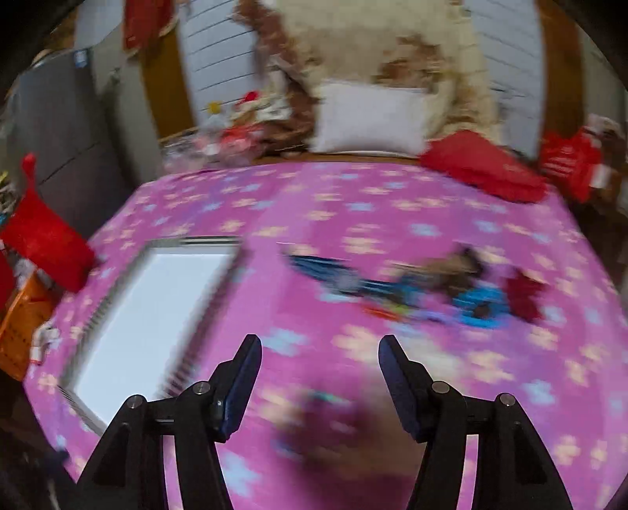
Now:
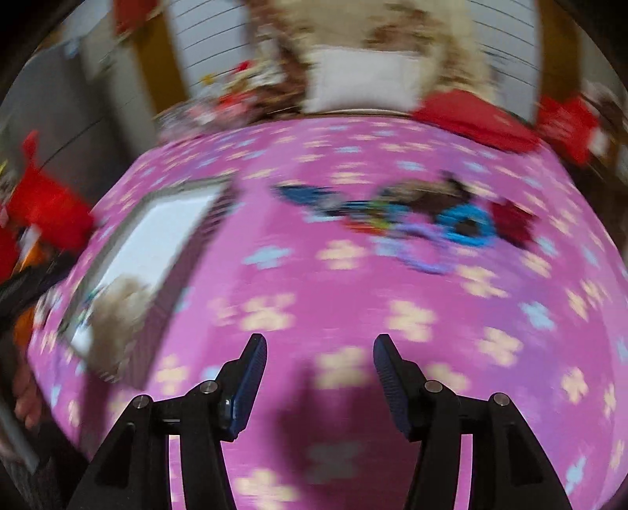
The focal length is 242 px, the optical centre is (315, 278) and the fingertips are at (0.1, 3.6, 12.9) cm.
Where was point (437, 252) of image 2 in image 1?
[450, 339]
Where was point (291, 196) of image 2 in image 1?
[304, 267]
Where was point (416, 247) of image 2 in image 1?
[430, 334]
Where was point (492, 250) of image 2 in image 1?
[502, 330]
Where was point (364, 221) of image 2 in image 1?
[381, 305]
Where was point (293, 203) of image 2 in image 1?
[306, 275]
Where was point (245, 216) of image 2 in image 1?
[256, 286]
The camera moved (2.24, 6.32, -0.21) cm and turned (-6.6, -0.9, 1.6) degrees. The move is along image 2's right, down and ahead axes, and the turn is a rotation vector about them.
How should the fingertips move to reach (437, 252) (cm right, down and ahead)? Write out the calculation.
Same point in image 1: (450, 339)
Lens distortion: too large to triangulate
Estimated depth ≈ 23.7 cm
Right of the camera ≈ 13.2 cm
Down from the camera ≈ -2.8 cm
Offset = (right, down, depth) - fingertips = (13.2, -2.8, 23.7) - (0.1, 3.6, 12.9) = (13.1, -6.4, 10.8) cm
Is that point where the fingertips would close? no
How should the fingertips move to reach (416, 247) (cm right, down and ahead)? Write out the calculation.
Same point in image 1: (430, 334)
Lens distortion: too large to triangulate
Estimated depth ≈ 24.5 cm
Right of the camera ≈ 10.9 cm
Down from the camera ≈ -3.4 cm
Offset = (right, down, depth) - fingertips = (10.9, -3.4, 24.5) - (0.1, 3.6, 12.9) = (10.8, -7.0, 11.6) cm
Is that point where the fingertips would close? no
